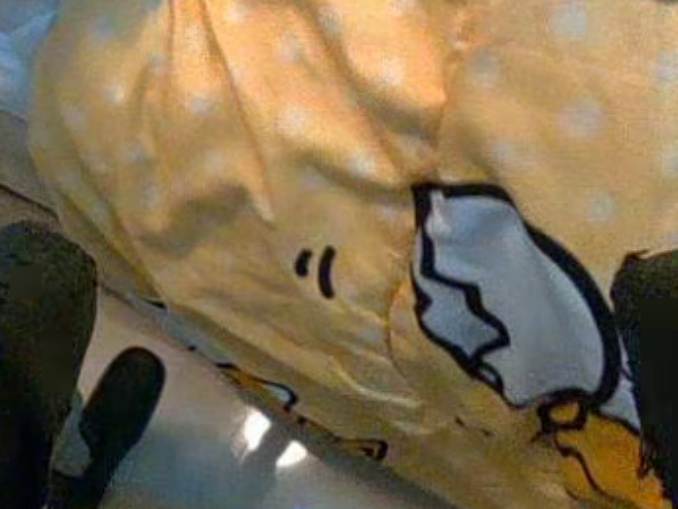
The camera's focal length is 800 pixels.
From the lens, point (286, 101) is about 290 millimeters away.
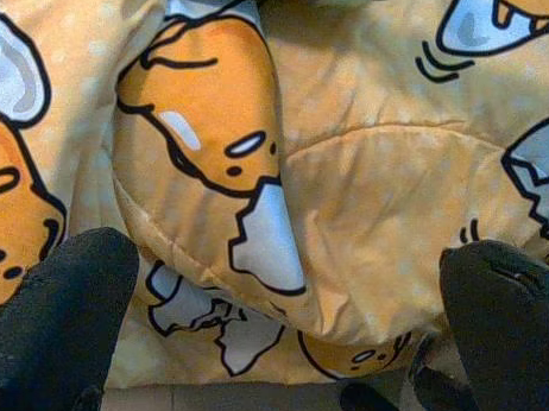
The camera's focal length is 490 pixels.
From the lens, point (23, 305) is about 66 millimeters away.
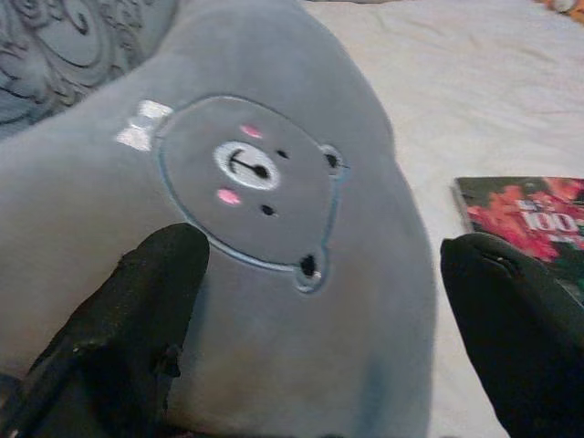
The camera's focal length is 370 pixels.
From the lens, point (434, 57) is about 715 millimeters away.
